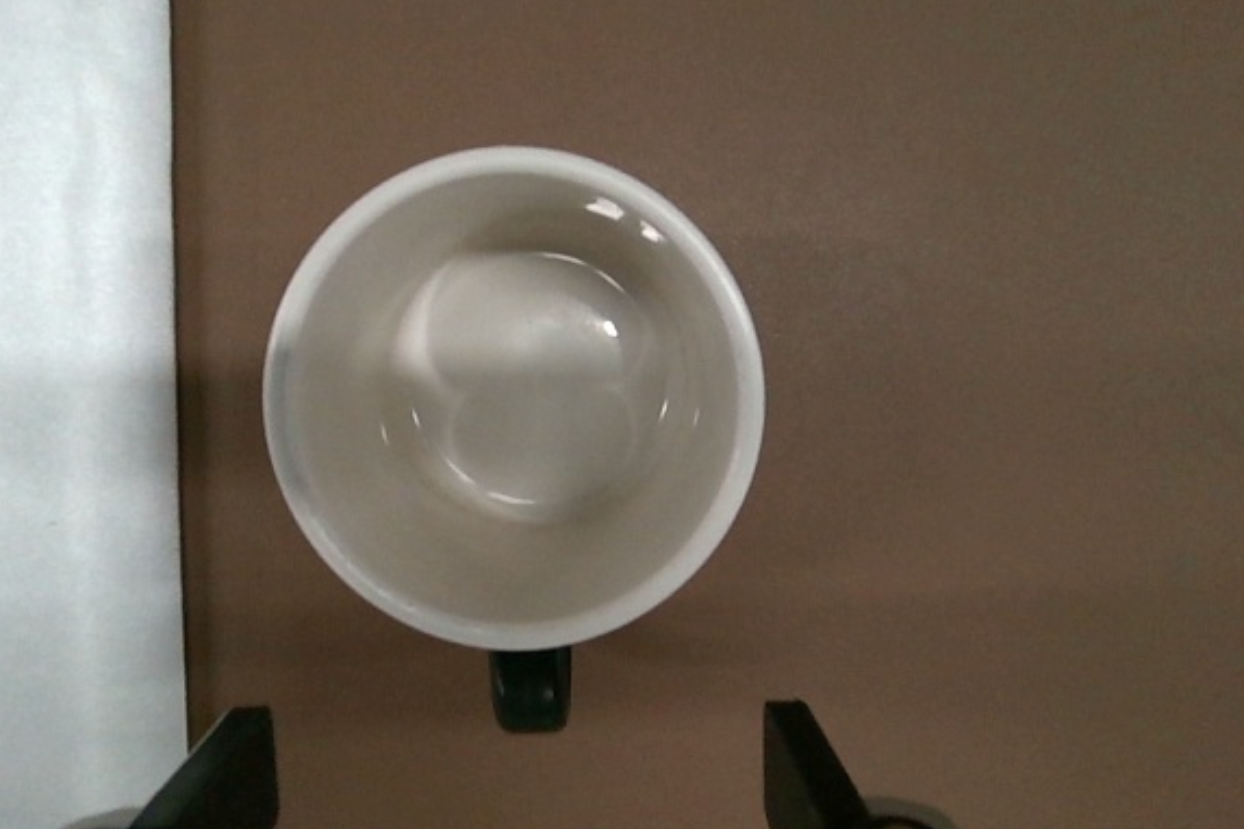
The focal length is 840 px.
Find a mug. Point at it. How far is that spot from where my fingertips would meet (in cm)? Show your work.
Where the fingertips would meet: at (520, 717), depth ≈ 16.4 cm
Mug: at (515, 374), depth ≈ 23.8 cm
Ahead = object depth - fingertip depth = 23.8 - 16.4 = 7.4 cm
Right of the fingertips ≈ -0.6 cm
Down from the fingertips ≈ -7.0 cm
Straight-line distance = √(ahead² + right² + down²) = √(7.4² + (-0.6)² + (-7.0)²) = 10.2 cm
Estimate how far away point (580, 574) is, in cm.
19.3
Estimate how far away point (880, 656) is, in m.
0.25
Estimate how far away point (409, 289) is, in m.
0.22
